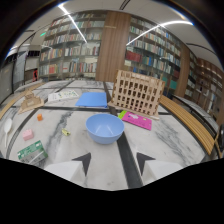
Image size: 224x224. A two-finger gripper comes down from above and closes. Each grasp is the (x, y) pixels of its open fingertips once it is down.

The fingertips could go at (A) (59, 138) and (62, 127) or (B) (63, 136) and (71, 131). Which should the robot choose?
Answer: B

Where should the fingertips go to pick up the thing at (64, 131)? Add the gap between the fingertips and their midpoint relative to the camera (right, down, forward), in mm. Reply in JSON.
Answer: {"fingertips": [[62, 135], [68, 130]], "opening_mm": 44, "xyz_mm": [-205, 90, 340]}

